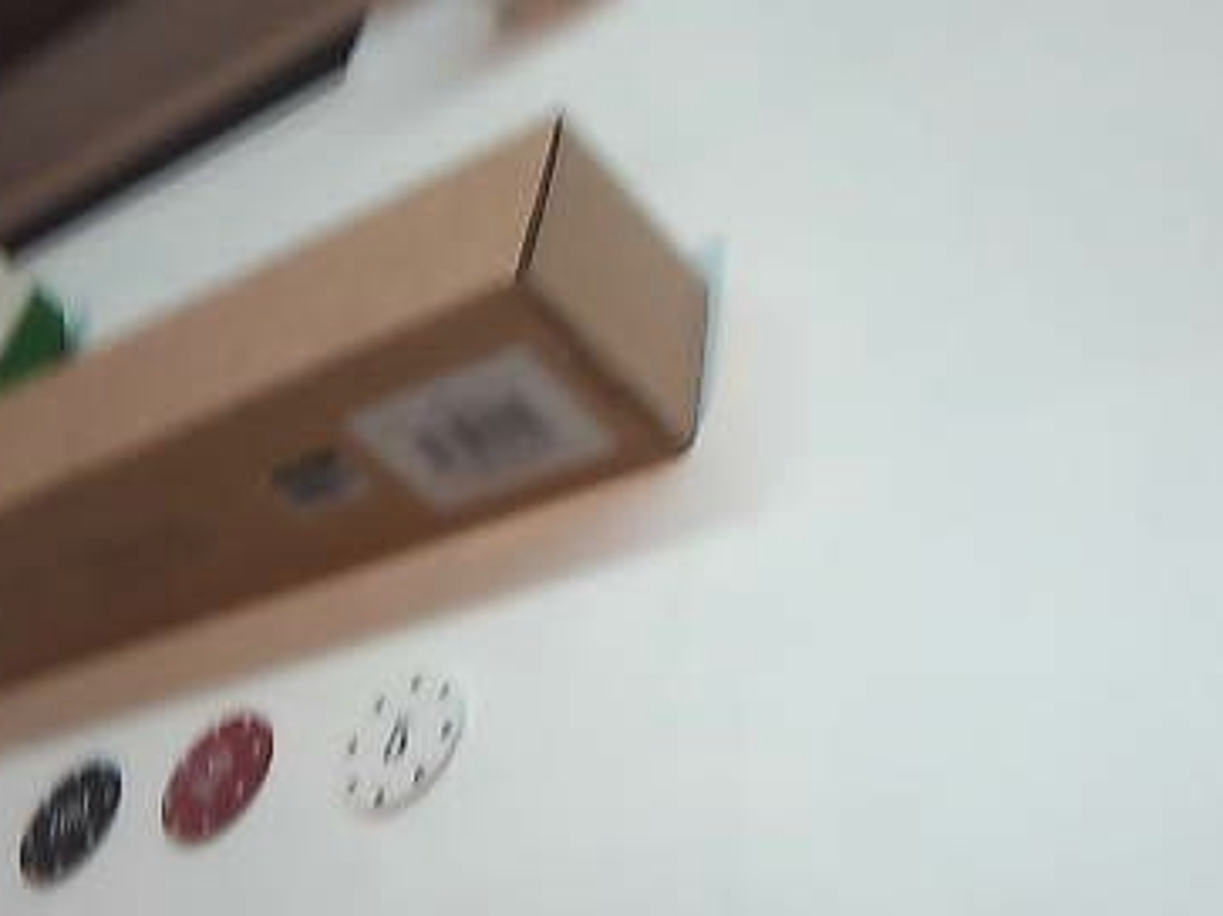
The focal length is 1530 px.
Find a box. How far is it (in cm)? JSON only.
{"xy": [251, 452], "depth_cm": 40.1}
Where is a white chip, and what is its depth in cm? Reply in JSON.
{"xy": [405, 745], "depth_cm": 37.2}
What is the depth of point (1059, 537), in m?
0.296
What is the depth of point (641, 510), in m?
0.376
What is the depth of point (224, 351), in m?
0.410
